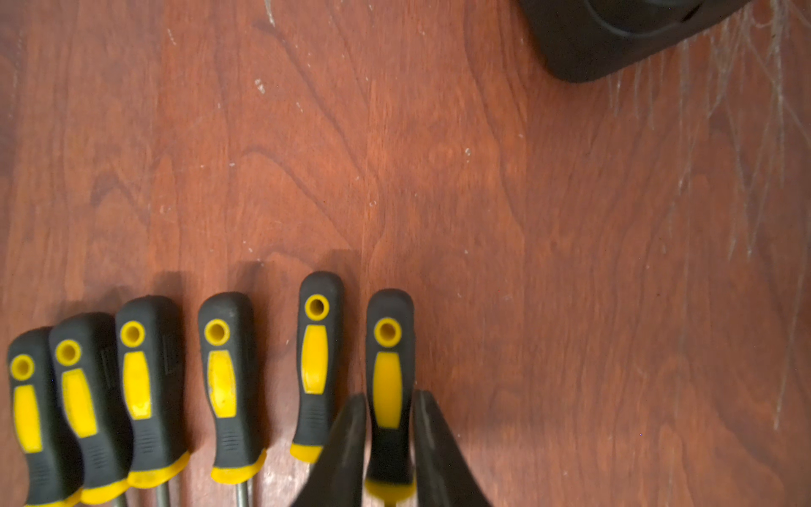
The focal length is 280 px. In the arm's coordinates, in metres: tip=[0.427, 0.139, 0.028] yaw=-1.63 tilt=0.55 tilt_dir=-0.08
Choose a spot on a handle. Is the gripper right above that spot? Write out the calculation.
Handle: at (389, 381)
Where the gripper would land: (398, 413)
Gap right in the picture ≈ -0.003 m
Gap up in the picture ≈ 0.013 m
Picture right, in the arm's axes = (cos(yaw), sin(yaw)) = (cos(-1.63), sin(-1.63)) = (-0.059, -0.998)
Picture up, in the arm's axes = (-sin(yaw), cos(yaw)) = (0.998, -0.059)
Move = gap right × picture right + gap up × picture up = -0.003 × (-0.059, -0.998) + 0.013 × (0.998, -0.059) = (0.013, 0.002) m
Target = tip + move = (0.427, 0.139) + (0.013, 0.002) = (0.440, 0.141) m
Distance to move = √(0.013² + 0.002²) = 0.013 m
Lined up (within 0.02 m)? 0.013 < 0.02, so yes
